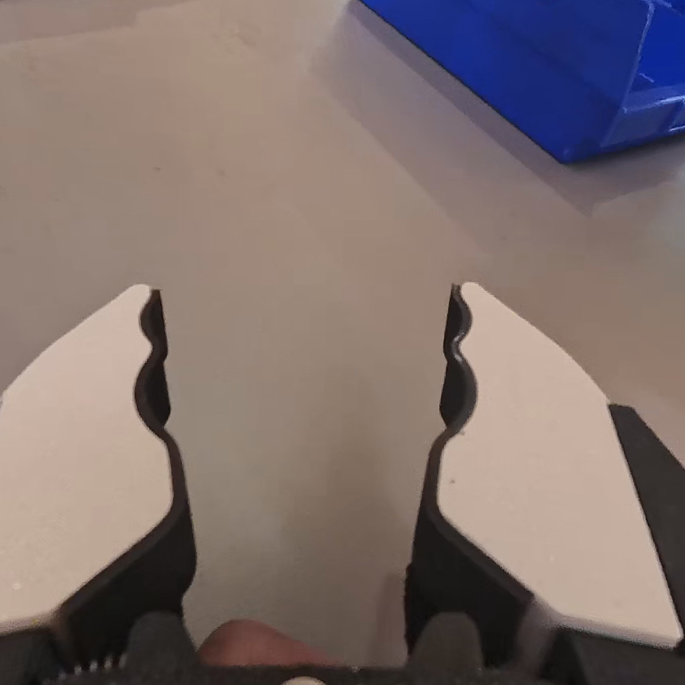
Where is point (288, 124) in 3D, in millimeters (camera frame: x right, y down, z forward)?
(-35, -136, 340)

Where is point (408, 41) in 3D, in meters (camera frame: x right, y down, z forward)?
(0.052, -0.246, 0.450)

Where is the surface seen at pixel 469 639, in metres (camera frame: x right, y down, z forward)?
(0.013, 0.030, 0.059)

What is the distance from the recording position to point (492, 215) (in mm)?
321

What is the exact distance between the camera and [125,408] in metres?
0.09

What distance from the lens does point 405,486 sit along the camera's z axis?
20.6cm

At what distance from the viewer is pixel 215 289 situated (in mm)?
245

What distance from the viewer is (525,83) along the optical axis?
372 millimetres

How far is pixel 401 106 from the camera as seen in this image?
380mm

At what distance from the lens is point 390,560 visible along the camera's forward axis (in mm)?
189

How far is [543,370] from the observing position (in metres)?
0.10

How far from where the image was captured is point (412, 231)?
299mm
